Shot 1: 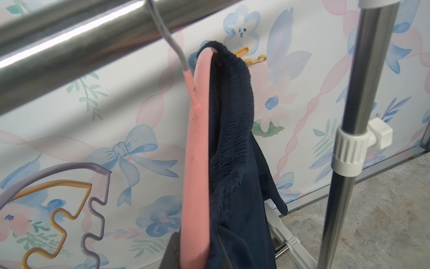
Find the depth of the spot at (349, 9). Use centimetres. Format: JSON {"estimate_cm": 35.7}
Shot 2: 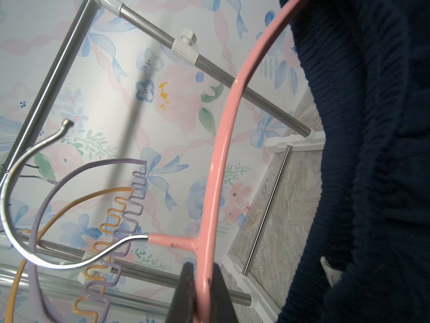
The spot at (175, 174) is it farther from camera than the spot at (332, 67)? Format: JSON {"estimate": true}
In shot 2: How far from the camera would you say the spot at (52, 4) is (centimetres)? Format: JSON {"estimate_cm": 46.9}
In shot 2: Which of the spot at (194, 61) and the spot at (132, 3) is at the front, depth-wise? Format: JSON {"estimate": "spot at (194, 61)"}
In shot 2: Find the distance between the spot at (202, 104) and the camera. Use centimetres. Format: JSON {"estimate_cm": 60.6}
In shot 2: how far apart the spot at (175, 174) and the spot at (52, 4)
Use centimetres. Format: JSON {"estimate_cm": 52.2}
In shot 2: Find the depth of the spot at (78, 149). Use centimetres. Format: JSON {"estimate_cm": 53.5}
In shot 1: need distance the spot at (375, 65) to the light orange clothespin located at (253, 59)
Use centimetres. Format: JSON {"estimate_cm": 22.2}
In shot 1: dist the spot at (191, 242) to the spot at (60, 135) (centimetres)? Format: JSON {"estimate_cm": 35.4}
